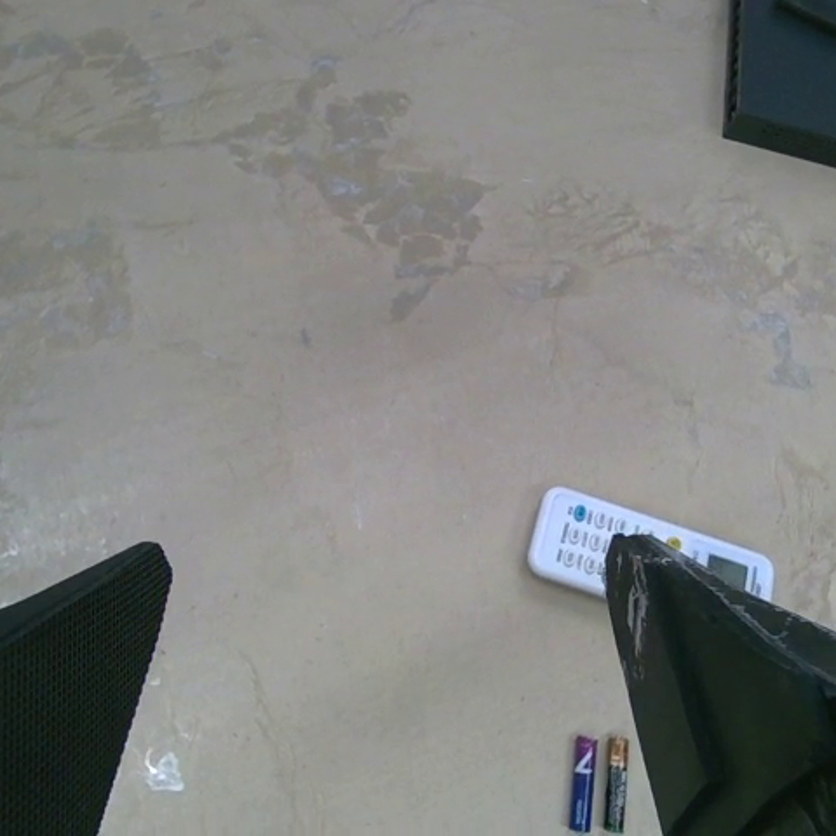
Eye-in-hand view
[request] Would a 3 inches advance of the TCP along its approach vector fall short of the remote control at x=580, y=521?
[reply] Yep.
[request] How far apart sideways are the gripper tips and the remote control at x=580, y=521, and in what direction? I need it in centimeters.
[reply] Right 8.4 centimeters.
